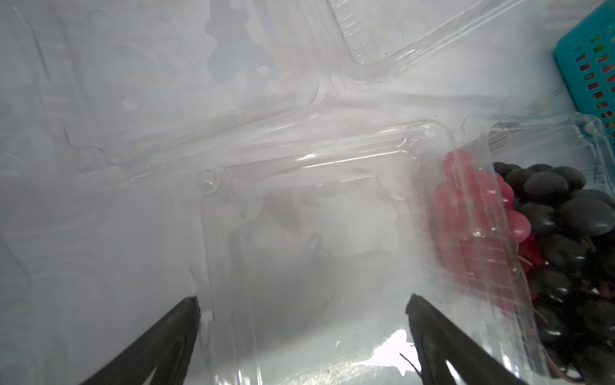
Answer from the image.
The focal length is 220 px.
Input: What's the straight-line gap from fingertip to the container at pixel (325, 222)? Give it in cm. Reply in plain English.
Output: 4.9 centimetres in a straight line.
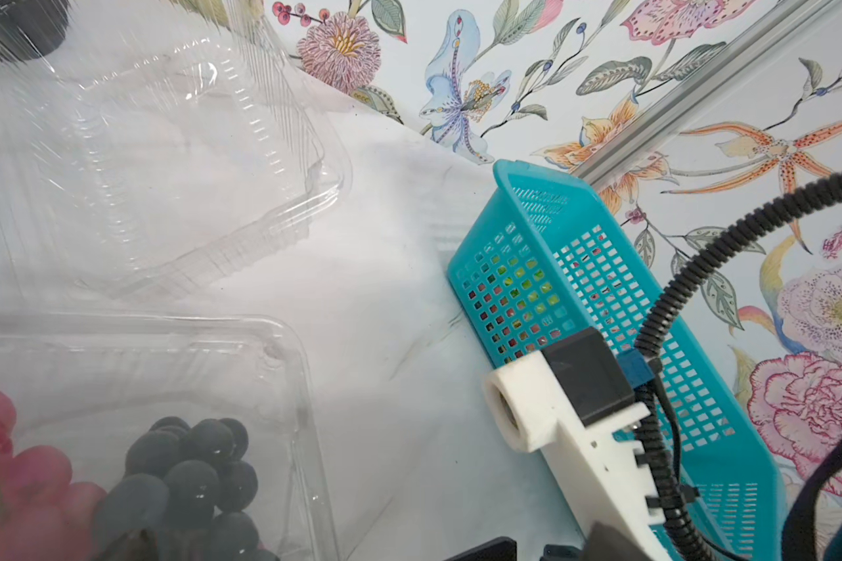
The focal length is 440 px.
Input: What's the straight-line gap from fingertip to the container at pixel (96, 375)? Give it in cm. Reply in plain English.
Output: 16.3 centimetres in a straight line.
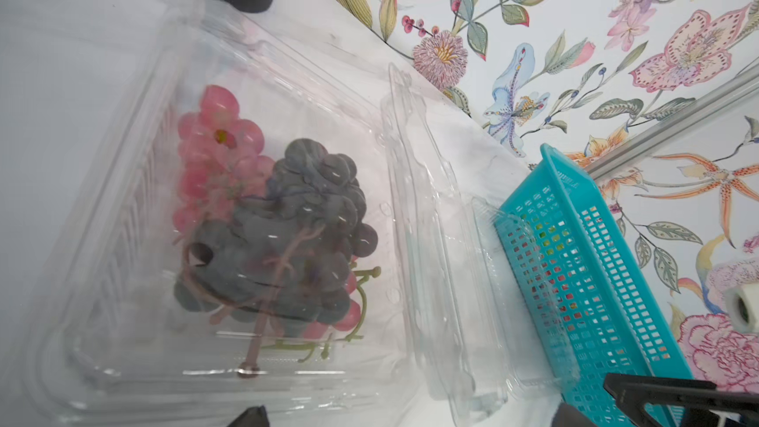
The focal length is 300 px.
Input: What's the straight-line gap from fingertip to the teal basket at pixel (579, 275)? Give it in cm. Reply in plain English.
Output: 29.2 centimetres in a straight line.
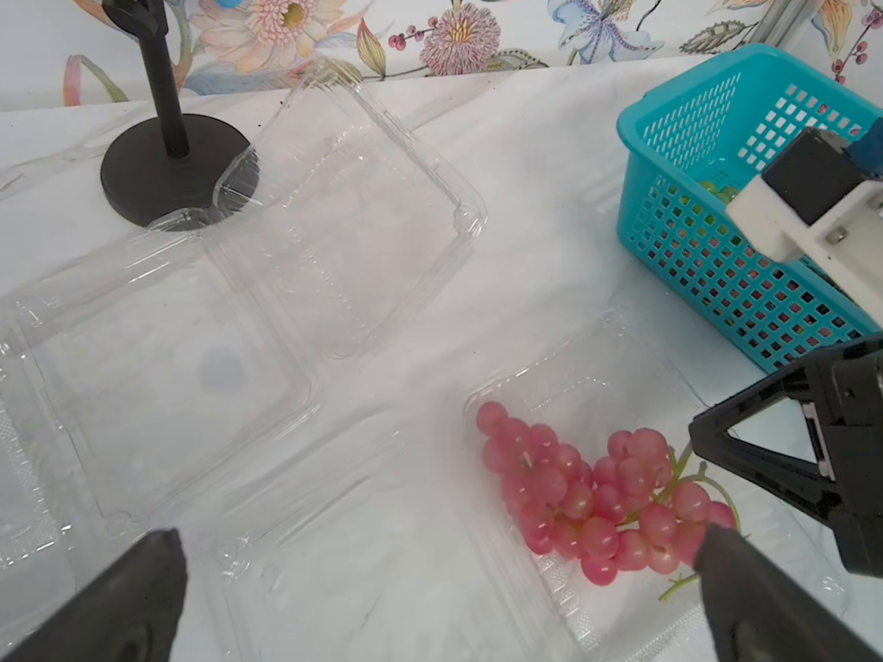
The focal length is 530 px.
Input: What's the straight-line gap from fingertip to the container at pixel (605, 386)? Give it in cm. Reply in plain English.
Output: 30.1 centimetres in a straight line.
